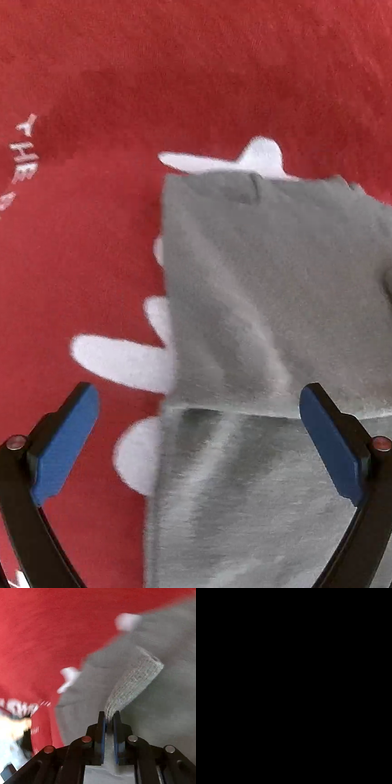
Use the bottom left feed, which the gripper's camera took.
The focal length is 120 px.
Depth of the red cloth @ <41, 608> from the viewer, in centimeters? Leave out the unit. 14.5
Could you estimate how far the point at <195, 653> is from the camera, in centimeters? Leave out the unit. 10.4
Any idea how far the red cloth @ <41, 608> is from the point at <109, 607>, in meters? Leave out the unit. 0.107
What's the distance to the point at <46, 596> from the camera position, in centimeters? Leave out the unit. 12.9
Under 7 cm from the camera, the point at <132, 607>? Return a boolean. False
